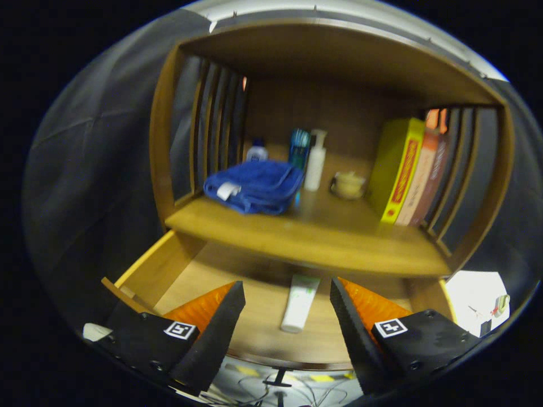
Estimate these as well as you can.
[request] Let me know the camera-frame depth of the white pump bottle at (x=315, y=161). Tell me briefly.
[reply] About 0.479 m from the camera.
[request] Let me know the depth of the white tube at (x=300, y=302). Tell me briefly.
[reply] About 0.270 m from the camera.
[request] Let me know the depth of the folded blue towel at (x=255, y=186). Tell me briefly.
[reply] About 0.359 m from the camera.
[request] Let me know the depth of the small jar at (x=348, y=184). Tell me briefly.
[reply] About 0.454 m from the camera.
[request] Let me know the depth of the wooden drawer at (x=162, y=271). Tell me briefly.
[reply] About 0.274 m from the camera.
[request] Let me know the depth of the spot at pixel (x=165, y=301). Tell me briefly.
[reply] About 0.256 m from the camera.
